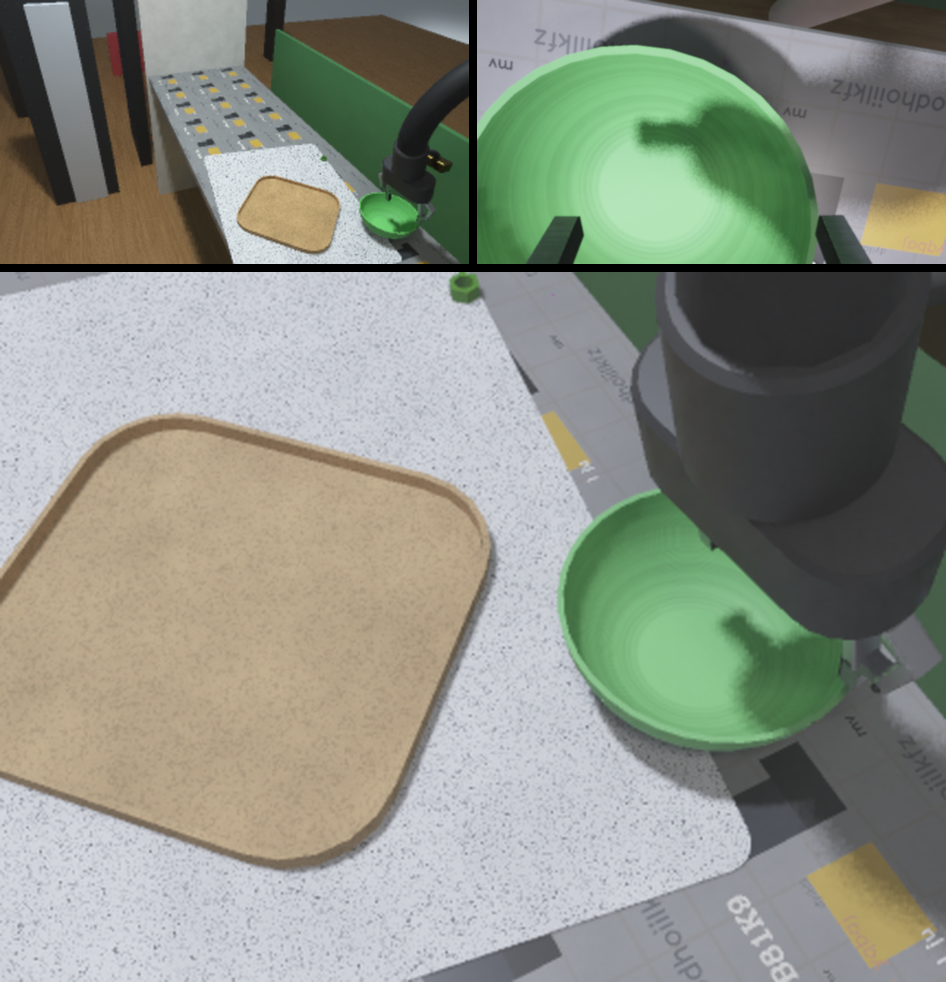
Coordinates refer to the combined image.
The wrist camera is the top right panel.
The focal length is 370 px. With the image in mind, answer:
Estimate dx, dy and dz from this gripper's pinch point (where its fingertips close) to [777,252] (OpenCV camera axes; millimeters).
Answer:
(35, 25, 46)

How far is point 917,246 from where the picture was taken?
0.708 feet

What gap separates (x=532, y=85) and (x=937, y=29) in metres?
1.069

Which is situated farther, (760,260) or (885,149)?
(885,149)

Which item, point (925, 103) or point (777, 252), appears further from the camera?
point (925, 103)

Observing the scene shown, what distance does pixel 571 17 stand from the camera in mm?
190

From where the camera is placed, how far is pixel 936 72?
19.6 centimetres

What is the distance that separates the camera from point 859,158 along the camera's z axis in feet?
0.673

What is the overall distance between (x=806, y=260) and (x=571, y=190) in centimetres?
12.5

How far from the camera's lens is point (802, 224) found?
0.160m

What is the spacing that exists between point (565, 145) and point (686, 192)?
0.068m

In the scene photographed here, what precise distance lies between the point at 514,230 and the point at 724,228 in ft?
0.346

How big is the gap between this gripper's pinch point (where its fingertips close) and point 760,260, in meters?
0.068

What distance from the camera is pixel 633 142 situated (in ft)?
0.645

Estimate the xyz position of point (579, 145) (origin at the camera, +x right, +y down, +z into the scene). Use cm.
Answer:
(-6.9, 0.7, 19.1)

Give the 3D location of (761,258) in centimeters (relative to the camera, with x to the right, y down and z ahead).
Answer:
(2.5, 6.3, 18.4)

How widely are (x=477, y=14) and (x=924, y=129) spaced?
0.805ft

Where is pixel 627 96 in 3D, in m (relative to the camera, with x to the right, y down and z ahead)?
(-0.041, -0.017, 0.179)

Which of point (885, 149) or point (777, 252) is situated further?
point (885, 149)

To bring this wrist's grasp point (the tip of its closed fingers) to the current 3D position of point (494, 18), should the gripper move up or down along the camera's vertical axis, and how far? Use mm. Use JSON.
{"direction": "up", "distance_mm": 91}

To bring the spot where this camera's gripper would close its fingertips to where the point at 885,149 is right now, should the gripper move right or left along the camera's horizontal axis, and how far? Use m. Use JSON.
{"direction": "right", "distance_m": 0.101}

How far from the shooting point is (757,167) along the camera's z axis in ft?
0.599

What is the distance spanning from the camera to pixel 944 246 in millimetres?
216

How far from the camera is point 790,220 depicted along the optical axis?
17.0 centimetres

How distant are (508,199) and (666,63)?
101mm
